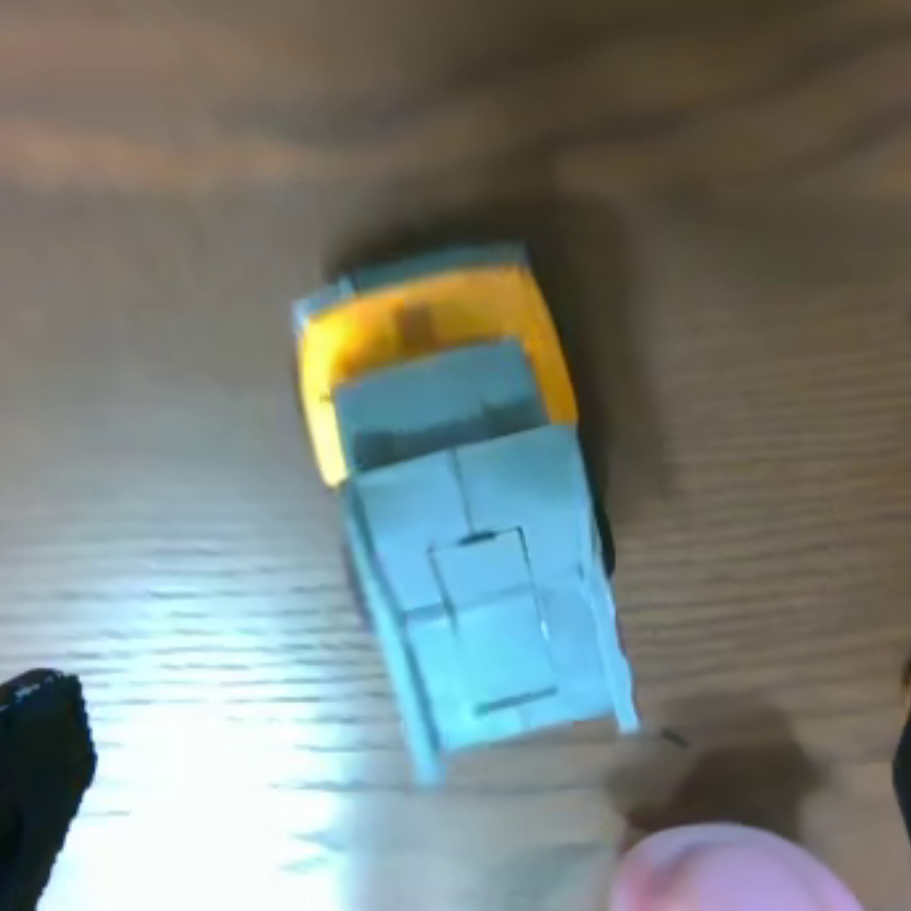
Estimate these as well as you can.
[request] Seen from the reverse side of a transparent slide of this photo, which side of the truck is the hat on: left or right?
[reply] left
[request] Would an arrow drawn from the gripper pointing away from the hat aim to the right or left?
[reply] left
[request] If the photo were flipped upside down, which of the hat or the truck would end up nearer the top edge?
[reply] the hat
[request] Measuring distance in pixels from the image's bottom edge, which of the truck or the hat is farther?
[reply] the truck
